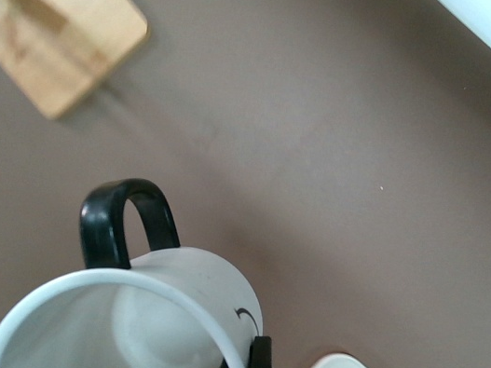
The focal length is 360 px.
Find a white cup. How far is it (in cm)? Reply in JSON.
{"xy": [109, 328], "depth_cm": 20.3}
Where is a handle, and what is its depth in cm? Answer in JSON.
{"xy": [101, 216], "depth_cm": 13.3}
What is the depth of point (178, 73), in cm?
41.4
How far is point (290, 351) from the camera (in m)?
0.452
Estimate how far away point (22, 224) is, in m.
0.442
